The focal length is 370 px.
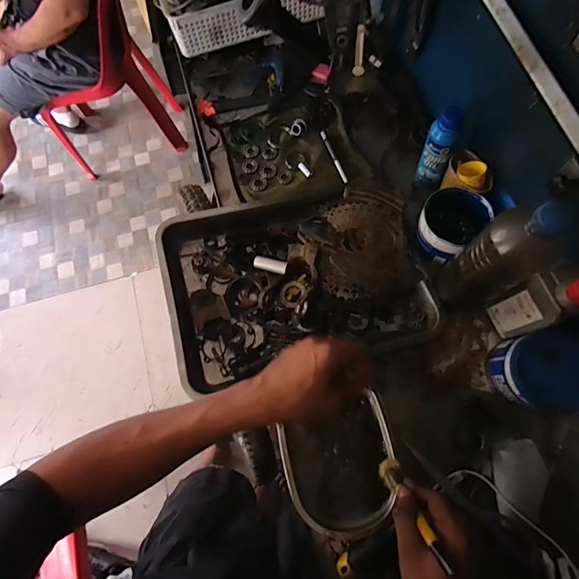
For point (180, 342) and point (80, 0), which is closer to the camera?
point (180, 342)

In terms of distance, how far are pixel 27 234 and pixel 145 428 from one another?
164.4 cm

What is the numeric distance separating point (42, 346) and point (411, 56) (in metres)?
1.583

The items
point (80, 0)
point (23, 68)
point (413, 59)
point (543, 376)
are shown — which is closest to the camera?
point (543, 376)

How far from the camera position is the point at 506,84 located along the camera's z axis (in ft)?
1.711

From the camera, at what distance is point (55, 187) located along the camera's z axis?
1.700 meters

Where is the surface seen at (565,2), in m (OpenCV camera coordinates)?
(0.284, -0.296, 0.384)

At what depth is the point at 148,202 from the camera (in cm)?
165.2

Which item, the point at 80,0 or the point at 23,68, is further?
the point at 23,68

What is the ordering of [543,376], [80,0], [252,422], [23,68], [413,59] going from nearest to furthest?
1. [252,422]
2. [543,376]
3. [413,59]
4. [80,0]
5. [23,68]

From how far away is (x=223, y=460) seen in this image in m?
1.267

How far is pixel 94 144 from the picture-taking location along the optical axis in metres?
1.761

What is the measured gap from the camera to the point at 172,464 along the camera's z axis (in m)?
0.384

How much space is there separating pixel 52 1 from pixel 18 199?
0.941 m

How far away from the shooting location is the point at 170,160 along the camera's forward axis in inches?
68.75

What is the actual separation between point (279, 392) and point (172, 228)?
0.340 metres

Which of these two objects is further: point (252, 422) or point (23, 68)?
point (23, 68)

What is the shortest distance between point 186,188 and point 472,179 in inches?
26.64

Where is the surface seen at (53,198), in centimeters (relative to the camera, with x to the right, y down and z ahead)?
(-106.0, -40.8, 167.2)

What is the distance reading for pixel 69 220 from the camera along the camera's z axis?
164.0cm

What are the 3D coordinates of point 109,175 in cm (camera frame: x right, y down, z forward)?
(-83.2, -52.6, 172.5)

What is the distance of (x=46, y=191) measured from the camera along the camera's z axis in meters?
1.686

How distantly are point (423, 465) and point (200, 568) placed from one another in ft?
1.024
